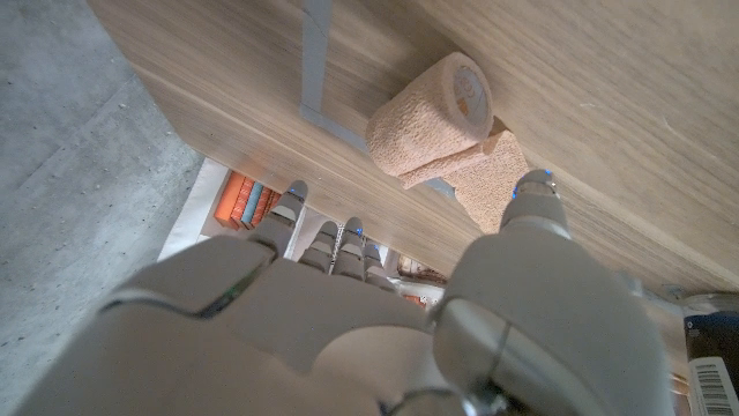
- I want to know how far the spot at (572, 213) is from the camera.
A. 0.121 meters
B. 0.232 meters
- B
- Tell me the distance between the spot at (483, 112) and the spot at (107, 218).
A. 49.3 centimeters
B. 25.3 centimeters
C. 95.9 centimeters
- A
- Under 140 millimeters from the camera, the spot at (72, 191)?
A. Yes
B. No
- B
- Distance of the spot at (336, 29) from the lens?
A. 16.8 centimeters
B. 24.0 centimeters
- A
